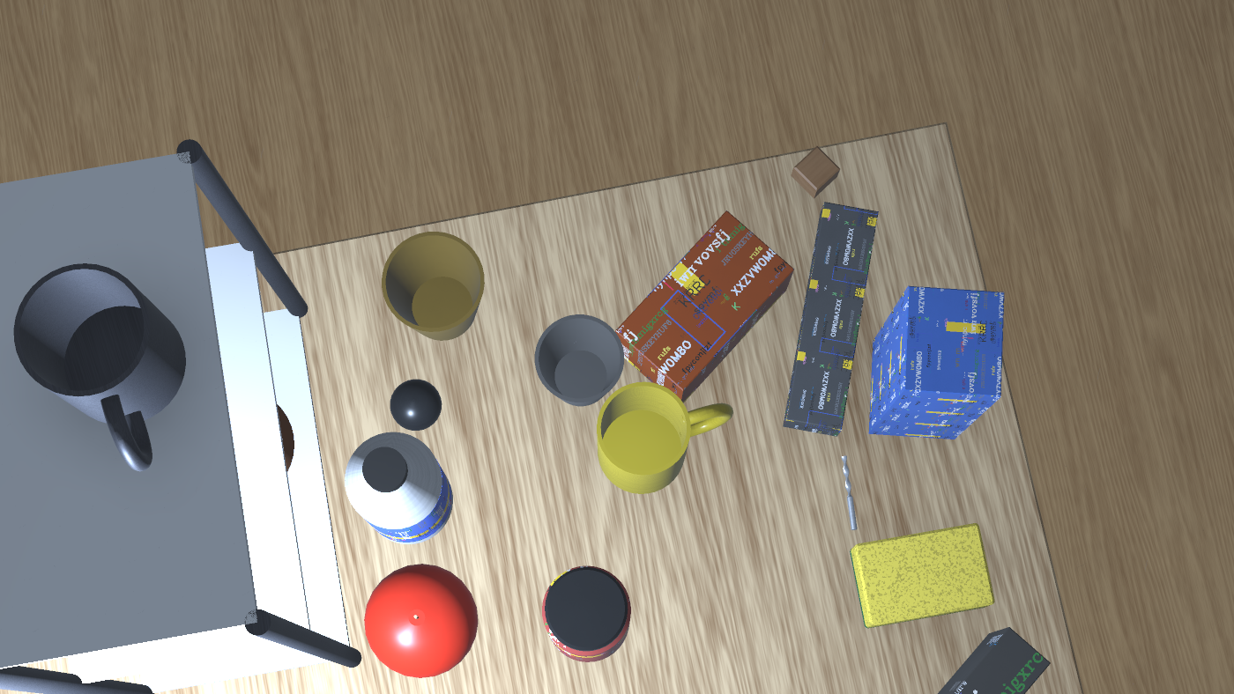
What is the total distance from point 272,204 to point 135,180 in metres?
1.21

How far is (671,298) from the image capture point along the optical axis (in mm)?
1593

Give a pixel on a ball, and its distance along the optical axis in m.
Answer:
(415, 404), 1.615 m

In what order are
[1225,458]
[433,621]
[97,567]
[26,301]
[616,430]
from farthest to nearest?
1. [1225,458]
2. [616,430]
3. [433,621]
4. [97,567]
5. [26,301]

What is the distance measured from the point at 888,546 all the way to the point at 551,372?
287mm

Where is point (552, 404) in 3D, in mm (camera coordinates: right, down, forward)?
(-50, 45, 1655)

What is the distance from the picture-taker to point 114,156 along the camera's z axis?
8.000 ft

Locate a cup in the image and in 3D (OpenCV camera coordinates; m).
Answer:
(579,359), at (-0.029, 0.010, 1.658)

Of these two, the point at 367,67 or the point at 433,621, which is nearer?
the point at 433,621

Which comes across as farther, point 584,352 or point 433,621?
point 584,352

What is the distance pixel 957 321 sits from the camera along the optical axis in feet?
4.80

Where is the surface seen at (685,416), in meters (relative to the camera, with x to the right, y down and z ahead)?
(0.049, 0.050, 1.539)

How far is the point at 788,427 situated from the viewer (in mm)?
1651

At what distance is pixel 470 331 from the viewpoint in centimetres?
166.6

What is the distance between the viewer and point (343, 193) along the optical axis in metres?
2.43

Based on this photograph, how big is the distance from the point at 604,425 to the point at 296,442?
0.24m

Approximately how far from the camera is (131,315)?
1.21 metres

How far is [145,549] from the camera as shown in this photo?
119.1cm

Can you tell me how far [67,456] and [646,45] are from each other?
4.504 ft
